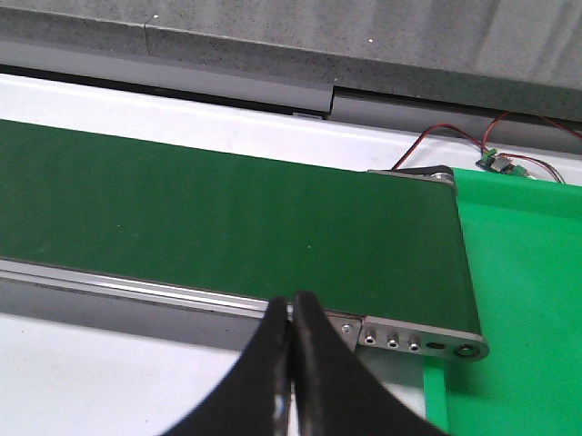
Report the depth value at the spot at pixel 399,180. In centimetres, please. The camera is 38.9 centimetres from the spot at pixel 399,180.
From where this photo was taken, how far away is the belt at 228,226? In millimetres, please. About 337 millimetres.
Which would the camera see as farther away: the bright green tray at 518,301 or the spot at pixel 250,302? The more distant is the bright green tray at 518,301.
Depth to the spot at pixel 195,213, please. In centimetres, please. Close to 34.3 centimetres.
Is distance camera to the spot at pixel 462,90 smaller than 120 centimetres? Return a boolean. true
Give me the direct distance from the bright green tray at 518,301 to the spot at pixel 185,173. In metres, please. I get 0.303 metres.
